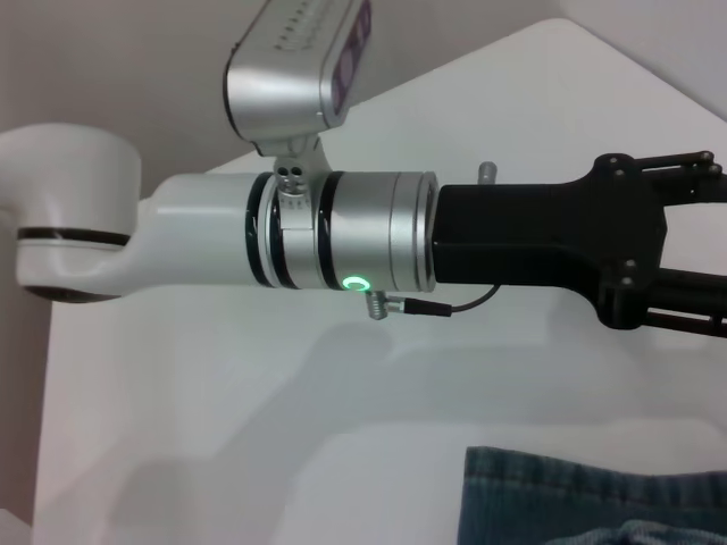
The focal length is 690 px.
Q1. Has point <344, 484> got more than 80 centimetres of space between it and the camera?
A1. no

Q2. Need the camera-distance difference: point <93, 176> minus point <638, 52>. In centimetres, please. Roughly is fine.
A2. -29

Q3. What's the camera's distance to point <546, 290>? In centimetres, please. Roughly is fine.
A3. 47

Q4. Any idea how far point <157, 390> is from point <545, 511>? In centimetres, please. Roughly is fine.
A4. 30

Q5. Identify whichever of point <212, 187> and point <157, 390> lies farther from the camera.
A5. point <157, 390>

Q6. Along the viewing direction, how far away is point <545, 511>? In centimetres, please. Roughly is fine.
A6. 37

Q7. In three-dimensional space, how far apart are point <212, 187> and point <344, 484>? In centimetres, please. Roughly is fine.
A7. 21

